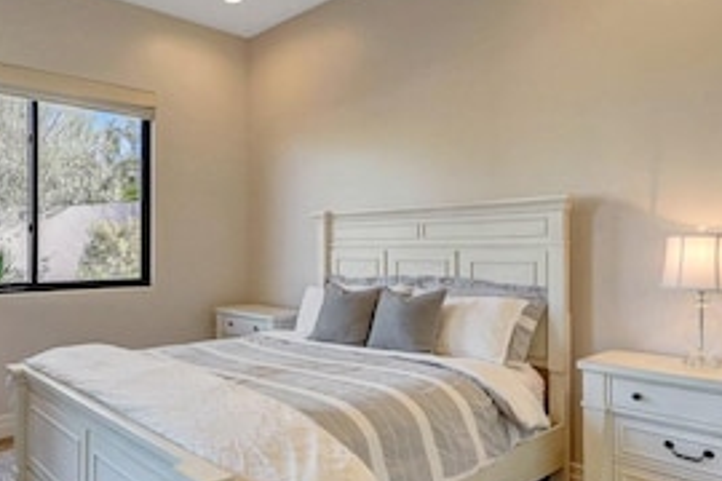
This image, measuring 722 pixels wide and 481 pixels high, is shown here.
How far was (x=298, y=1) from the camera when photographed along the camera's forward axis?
4393 mm

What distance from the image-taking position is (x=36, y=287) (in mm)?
3621

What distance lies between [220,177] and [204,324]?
47.7 inches

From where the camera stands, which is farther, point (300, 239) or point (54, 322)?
point (300, 239)

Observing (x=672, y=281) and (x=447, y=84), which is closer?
(x=672, y=281)

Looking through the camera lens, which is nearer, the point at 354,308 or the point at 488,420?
the point at 488,420

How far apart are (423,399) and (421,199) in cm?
171

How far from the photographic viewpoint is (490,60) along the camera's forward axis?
365cm

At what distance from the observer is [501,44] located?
11.8 feet

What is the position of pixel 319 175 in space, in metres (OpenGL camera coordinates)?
(-0.39, 0.50, -4.49)

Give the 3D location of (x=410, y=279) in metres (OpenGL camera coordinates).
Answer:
(0.22, -0.23, -3.82)

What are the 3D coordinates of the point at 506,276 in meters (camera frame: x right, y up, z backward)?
(0.69, -0.19, -3.49)

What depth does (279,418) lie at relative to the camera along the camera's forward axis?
1.90 m

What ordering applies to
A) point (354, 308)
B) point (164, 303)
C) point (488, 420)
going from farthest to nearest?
point (164, 303) → point (354, 308) → point (488, 420)

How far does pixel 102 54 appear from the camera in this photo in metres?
3.87

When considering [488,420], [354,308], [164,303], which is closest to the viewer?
[488,420]

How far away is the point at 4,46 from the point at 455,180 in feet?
9.66

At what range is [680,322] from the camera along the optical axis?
3.11 metres

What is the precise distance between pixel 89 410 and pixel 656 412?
2.24m

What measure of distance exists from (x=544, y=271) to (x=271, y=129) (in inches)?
95.9

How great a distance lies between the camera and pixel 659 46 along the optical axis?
316 centimetres

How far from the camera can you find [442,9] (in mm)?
3842

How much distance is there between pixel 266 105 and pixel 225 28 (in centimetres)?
72
